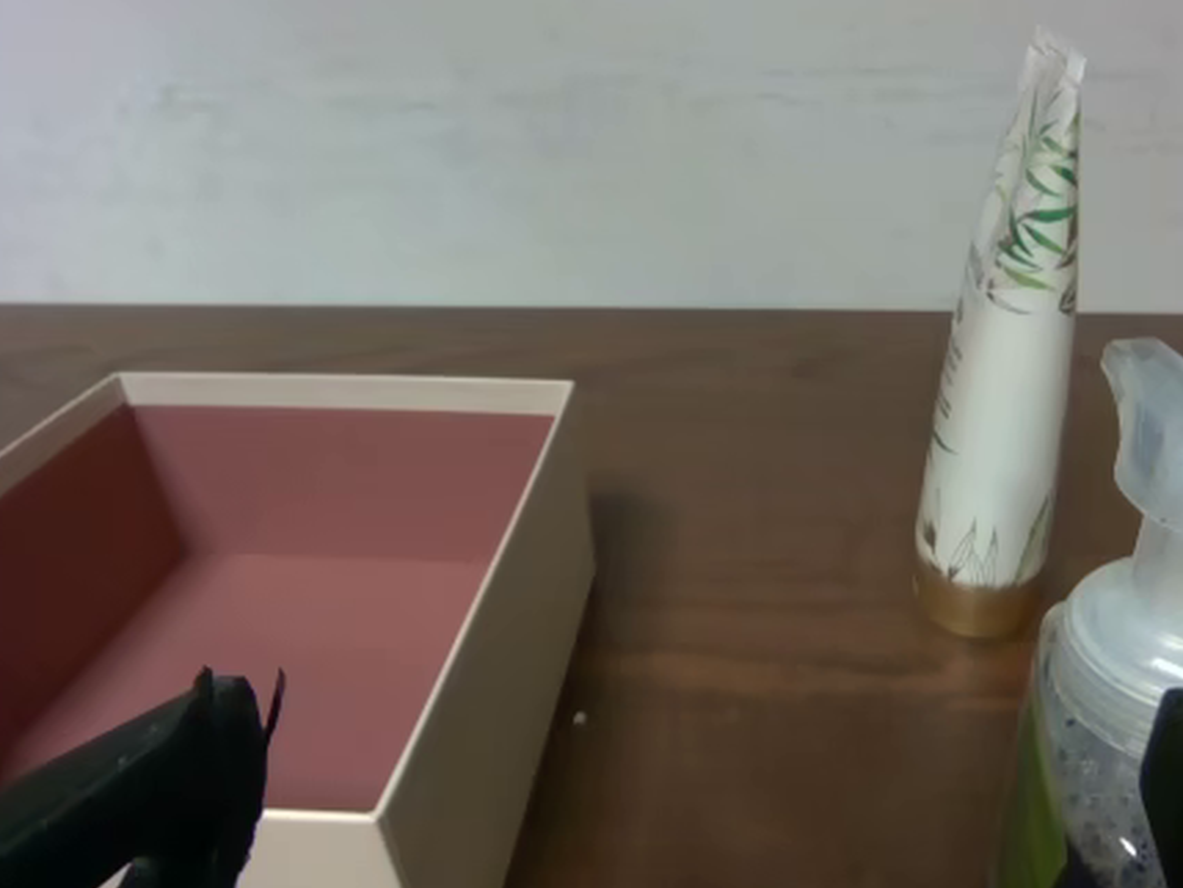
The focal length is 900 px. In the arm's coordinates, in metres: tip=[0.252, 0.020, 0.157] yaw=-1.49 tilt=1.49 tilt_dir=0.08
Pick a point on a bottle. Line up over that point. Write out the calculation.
Bottle: at (1165, 624)
Where the gripper would land: below the picture
Error right in the picture ~ 0.081 m
Error up in the picture ~ 0.058 m
Picture right, in the arm's axes = (cos(yaw), sin(yaw)) = (cos(-1.49), sin(-1.49)) = (0.081, -0.997)
Picture up, in the arm's axes = (-sin(yaw), cos(yaw)) = (0.997, 0.081)
Move = error right * picture right + error up * picture up = 0.081 * (0.081, -0.997) + 0.058 * (0.997, 0.081) = (0.064, -0.076) m
Target = tip + move = (0.252, 0.020) + (0.064, -0.076) = (0.316, -0.056) m
Length of the move = sqrt(0.064**2 + (-0.076)**2) = 0.099 m
Lined up already (within 0.02 m)? 0.099 >= 0.02, so no
